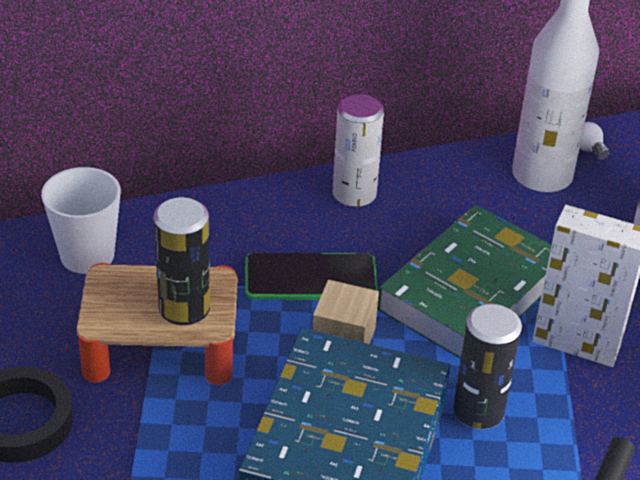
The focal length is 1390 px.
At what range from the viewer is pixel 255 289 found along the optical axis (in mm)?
1539

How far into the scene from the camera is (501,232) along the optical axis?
158.6 centimetres

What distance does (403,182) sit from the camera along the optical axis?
5.595 ft

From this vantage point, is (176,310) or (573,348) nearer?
(176,310)

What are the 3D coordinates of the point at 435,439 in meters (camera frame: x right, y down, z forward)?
(0.116, 0.201, 1.400)

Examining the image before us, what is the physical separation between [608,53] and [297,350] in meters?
0.796

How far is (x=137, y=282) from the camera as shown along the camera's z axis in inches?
57.65

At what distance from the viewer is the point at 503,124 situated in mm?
1985

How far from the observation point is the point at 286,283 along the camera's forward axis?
154.8cm

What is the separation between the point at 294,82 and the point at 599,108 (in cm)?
48.8

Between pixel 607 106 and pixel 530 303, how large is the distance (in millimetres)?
581

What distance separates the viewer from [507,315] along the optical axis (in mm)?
1346

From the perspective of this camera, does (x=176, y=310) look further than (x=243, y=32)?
No

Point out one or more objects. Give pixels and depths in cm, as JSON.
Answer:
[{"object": "cube", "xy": [346, 312], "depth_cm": 145.1}, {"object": "phone", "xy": [305, 274], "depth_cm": 156.0}]

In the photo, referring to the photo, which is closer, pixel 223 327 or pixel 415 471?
pixel 415 471

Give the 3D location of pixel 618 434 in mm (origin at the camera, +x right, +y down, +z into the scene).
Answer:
(305, 199, 1418)

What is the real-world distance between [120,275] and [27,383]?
0.490 feet

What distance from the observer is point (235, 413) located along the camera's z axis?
1.415 m
